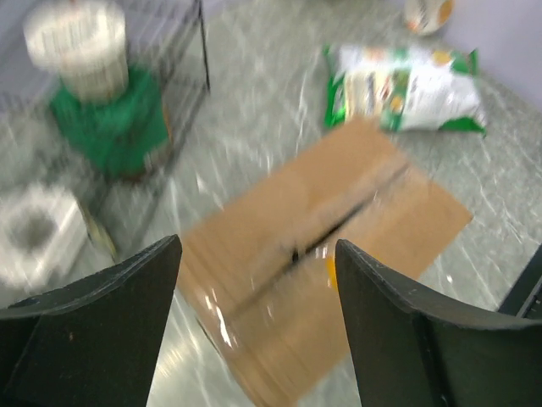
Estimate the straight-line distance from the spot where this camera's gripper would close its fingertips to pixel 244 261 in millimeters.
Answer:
124

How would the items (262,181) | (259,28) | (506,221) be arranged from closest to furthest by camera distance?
(262,181) < (506,221) < (259,28)

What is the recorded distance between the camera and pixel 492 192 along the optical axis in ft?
1.798

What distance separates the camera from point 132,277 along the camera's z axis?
3.89 inches

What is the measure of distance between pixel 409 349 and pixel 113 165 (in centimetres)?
42.2

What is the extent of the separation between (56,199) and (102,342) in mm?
323

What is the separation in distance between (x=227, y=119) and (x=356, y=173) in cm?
30.2

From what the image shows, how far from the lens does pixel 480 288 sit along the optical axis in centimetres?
47.4

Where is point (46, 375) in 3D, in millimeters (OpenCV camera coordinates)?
(-44, 33, 64)

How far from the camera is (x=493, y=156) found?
0.581 meters

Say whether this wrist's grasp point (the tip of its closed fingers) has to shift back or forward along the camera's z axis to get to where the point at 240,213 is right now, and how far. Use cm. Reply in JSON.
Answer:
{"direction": "forward", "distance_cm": 13.8}

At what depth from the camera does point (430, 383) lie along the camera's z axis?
0.210ft

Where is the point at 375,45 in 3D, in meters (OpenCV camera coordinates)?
(0.215, -0.326, 0.670)

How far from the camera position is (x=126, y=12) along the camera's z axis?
1.774 feet

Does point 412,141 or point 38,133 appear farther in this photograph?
point 412,141

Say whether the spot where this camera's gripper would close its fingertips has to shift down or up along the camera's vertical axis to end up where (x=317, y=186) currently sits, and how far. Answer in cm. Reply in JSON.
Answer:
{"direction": "up", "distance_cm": 3.6}

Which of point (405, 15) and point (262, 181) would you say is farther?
point (405, 15)

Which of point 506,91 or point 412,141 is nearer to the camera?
point 412,141

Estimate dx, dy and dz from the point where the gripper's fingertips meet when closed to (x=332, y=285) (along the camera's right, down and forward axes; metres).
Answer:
(0.057, 0.047, 0.120)

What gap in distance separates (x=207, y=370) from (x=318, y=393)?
0.135 meters

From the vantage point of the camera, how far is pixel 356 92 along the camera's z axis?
1.713 feet

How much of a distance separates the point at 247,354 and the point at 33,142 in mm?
470

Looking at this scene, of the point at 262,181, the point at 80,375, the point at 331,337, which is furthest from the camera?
the point at 262,181

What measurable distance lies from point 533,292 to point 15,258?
0.657 m

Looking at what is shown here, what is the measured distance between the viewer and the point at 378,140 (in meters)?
0.336

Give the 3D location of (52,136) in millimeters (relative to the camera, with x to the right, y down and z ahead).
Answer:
(-331, -106, 499)

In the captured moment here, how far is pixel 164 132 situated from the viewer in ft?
1.472
